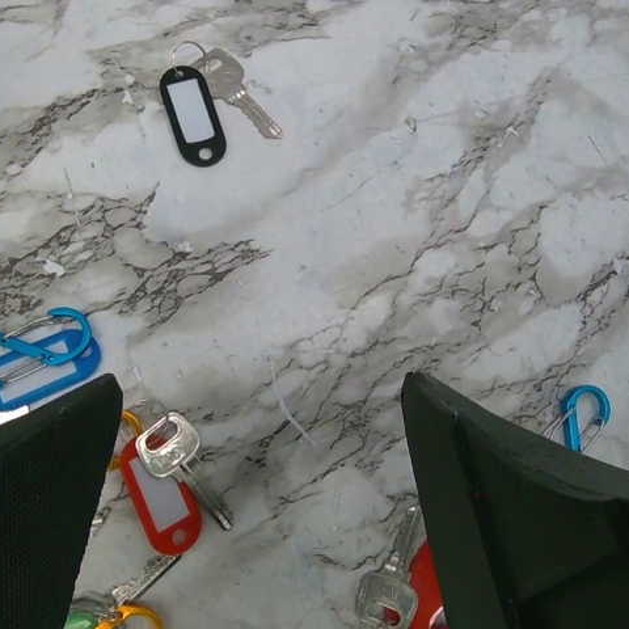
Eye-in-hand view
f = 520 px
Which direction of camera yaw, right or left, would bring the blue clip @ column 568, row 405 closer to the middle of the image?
right
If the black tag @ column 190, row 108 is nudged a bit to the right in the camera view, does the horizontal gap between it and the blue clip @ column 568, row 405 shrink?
yes
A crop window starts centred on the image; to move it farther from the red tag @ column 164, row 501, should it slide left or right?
right
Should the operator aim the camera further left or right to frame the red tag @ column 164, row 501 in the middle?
left
